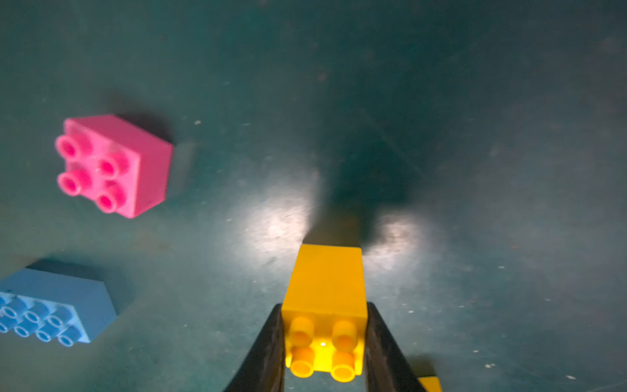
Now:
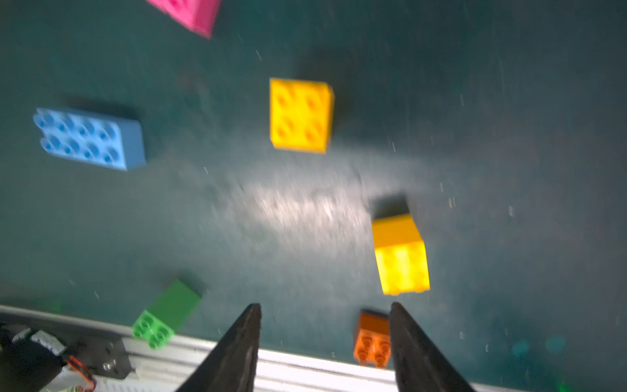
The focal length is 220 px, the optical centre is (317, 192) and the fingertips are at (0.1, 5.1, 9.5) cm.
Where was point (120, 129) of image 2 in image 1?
[75, 309]
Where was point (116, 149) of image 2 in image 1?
[76, 327]
